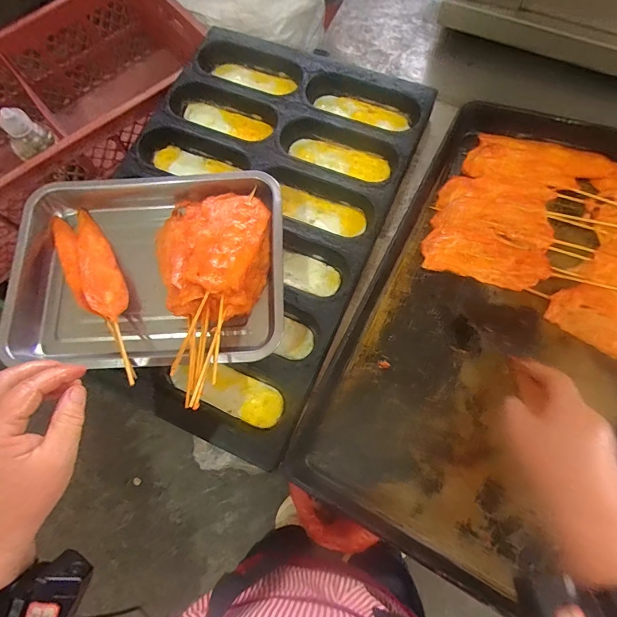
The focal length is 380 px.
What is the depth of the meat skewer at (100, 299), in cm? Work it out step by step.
Endpoints: (59, 216), (131, 386)
Real size ≈ 23.8 cm
Size in the image = √((131 - 59)² + (386 - 216)²) = 185 px
Distance from the camera = focal length · real size / size in the image = 380 · 23.8 / 185 = 48.9 cm
